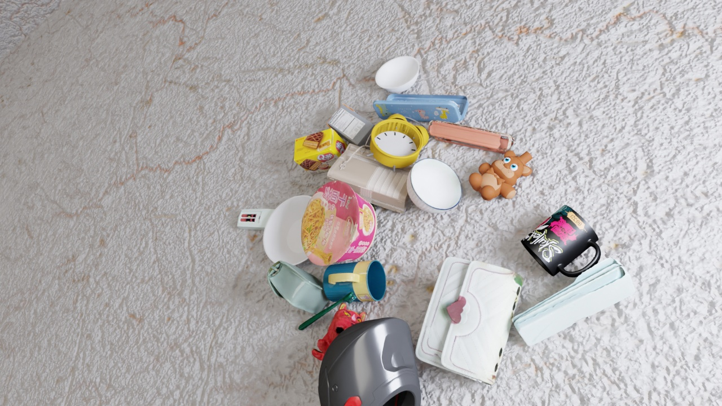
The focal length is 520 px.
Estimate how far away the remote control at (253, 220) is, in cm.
128.7
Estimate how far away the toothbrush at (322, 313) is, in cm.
105.8
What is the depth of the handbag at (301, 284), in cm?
109.2
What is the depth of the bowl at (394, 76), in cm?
124.4
